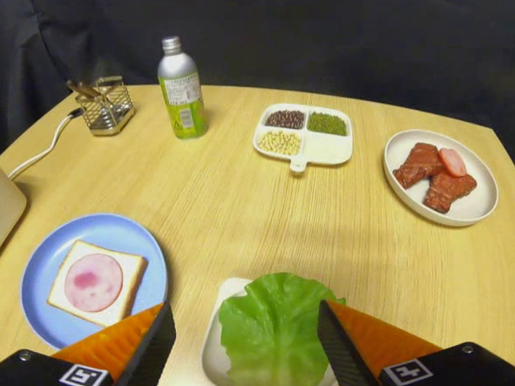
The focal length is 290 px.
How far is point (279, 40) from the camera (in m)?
0.566
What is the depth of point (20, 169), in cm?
47.7
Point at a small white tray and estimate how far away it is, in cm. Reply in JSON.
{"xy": [213, 355], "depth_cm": 23.5}
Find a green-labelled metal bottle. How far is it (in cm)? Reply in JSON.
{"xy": [181, 89], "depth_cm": 40.4}
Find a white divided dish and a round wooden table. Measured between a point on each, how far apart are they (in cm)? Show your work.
White divided dish: at (329, 147), depth ≈ 42.3 cm
Round wooden table: at (238, 215), depth ≈ 36.8 cm
Gap in the image plane ≈ 17.9 cm
Depth gap = 42.3 - 36.8 = 5.5 cm
Total distance = √(gap in the image plane² + depth gap²) = √(17.9² + 5.5²) = 18.7 cm
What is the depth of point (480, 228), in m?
0.300
